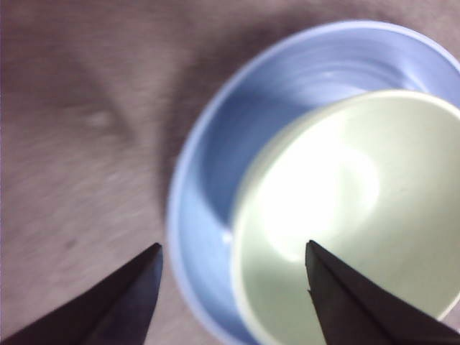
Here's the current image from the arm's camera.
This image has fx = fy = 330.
<question>Tell me how to nudge the arm so it's aiming right at the plate at 216,180.</question>
<answer>0.011m left / 0.005m up.</answer>
<question>Range to the bowl at 352,216?</question>
<answer>0.209m.</answer>
<question>In the left-right direction, how far is the bowl at 352,216 from the fingers?</question>
<answer>0.074m right.</answer>
<question>Range to the plate at 216,180?</question>
<answer>0.177m.</answer>
